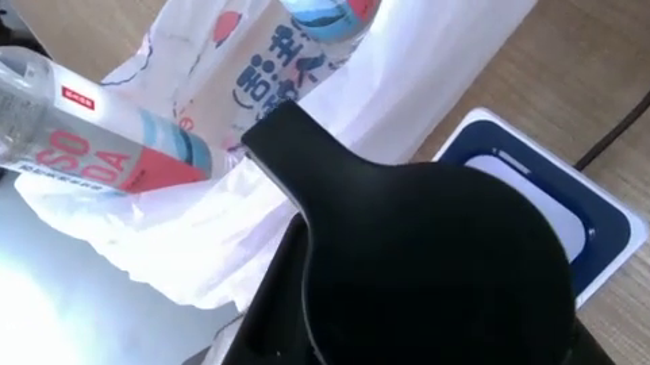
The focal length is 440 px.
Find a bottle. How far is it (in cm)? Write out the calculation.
Location: (34, 119)
Endpoints: (46, 174), (72, 73)
Size in the image = √((72 - 46)² + (174 - 73)²) = 104 px
Real size ≈ 5.1 cm
Depth = focal length × real size / size in the image = 440 × 5.1 / 104 = 21.6 cm
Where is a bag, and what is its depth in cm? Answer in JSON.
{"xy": [189, 235], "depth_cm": 24.1}
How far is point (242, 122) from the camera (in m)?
0.335
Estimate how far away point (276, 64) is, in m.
0.328
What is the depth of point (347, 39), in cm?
27.6
